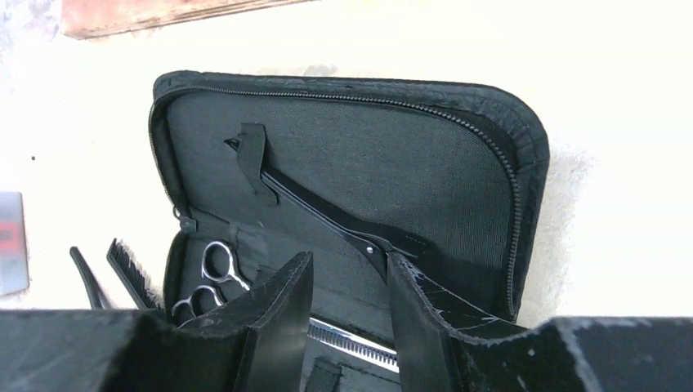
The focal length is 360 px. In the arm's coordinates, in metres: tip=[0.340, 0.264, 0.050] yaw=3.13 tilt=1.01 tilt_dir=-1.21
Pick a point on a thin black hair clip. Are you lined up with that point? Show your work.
Thin black hair clip: at (315, 206)
Where the gripper would land if it went straight down: (366, 261)
Gap right in the picture ≈ -0.023 m
Gap up in the picture ≈ 0.026 m
Picture right, in the arm's axes = (cos(yaw), sin(yaw)) = (cos(3.13), sin(3.13)) = (-1.000, 0.012)
Picture up, in the arm's axes = (-sin(yaw), cos(yaw)) = (-0.012, -1.000)
Move = gap right · picture right + gap up · picture up = -0.023 · (-1.000, 0.012) + 0.026 · (-0.012, -1.000) = (0.023, -0.026) m
Target = tip + move = (0.340, 0.264) + (0.023, -0.026) = (0.363, 0.238) m
Distance to move = √(0.023² + (-0.026)²) = 0.035 m
Lined up (within 0.02 m)? 0.035 ≥ 0.02, so no
